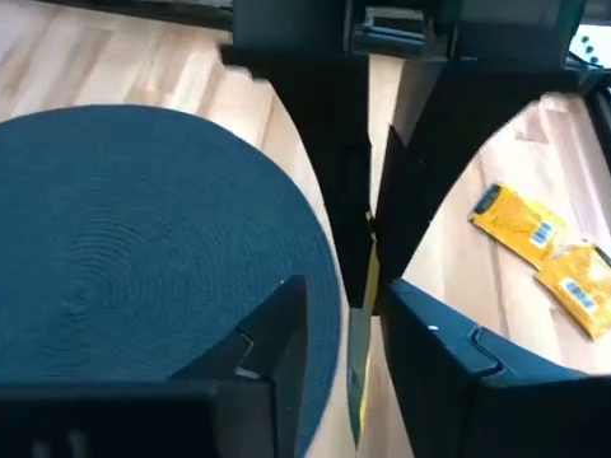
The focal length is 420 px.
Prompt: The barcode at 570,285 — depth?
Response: Somewhere near 13.3in.

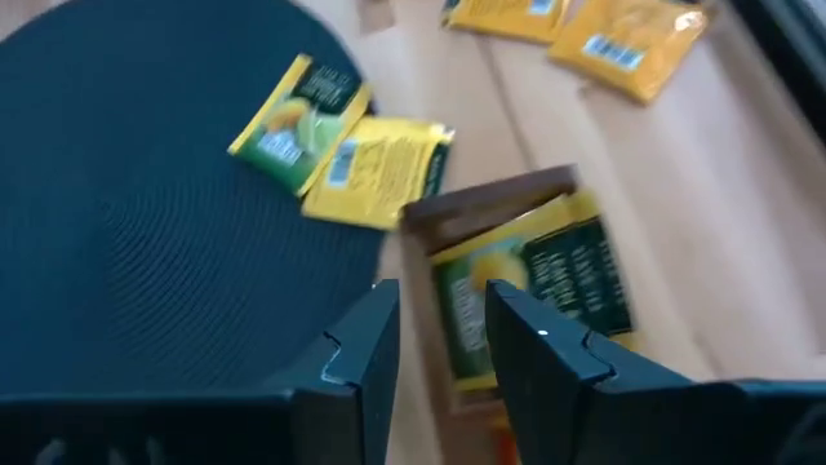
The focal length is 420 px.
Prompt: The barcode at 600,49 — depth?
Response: Somewhere near 9.3in.

